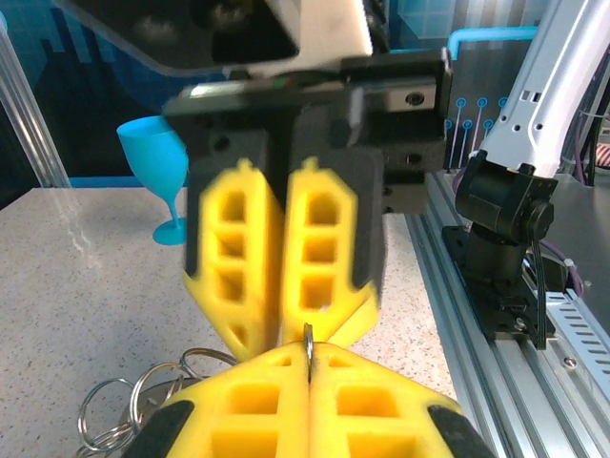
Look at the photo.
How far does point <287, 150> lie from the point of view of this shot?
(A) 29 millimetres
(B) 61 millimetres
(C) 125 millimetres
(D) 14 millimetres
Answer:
C
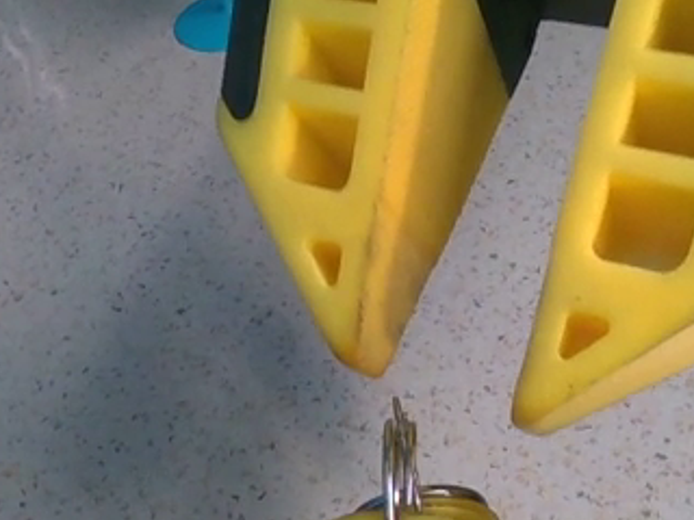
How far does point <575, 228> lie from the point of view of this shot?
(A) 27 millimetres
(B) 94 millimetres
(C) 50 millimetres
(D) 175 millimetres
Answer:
B
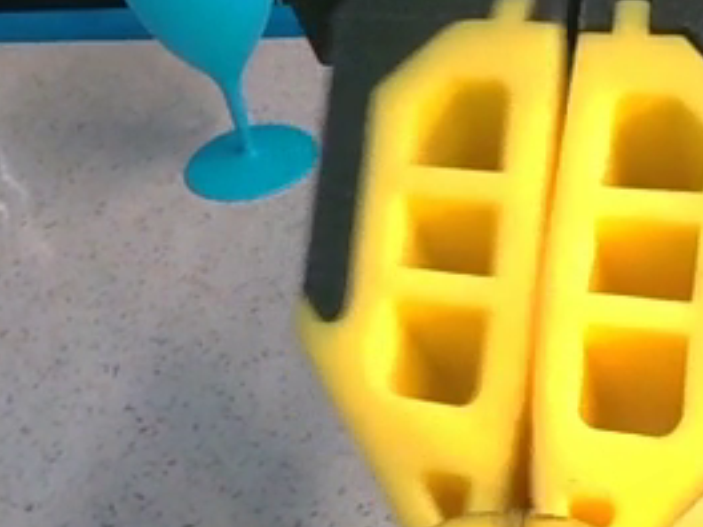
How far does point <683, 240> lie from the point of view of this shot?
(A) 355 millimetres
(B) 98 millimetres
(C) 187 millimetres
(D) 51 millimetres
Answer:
B
